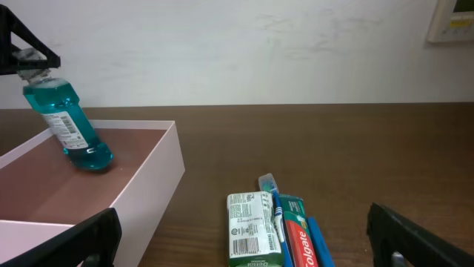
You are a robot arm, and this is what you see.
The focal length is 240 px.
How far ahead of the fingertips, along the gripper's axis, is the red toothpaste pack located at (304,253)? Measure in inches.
3.9

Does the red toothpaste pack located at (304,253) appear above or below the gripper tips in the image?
Below

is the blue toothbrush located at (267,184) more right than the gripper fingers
Yes

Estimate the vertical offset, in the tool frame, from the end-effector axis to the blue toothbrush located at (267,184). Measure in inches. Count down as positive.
+5.5

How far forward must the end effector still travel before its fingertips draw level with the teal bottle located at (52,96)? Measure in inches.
8.4

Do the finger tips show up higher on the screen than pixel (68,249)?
Yes

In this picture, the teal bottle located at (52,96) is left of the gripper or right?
left

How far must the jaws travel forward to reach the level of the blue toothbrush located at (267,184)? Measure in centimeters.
21.2

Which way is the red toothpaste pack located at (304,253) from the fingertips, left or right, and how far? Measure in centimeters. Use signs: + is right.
+7.0

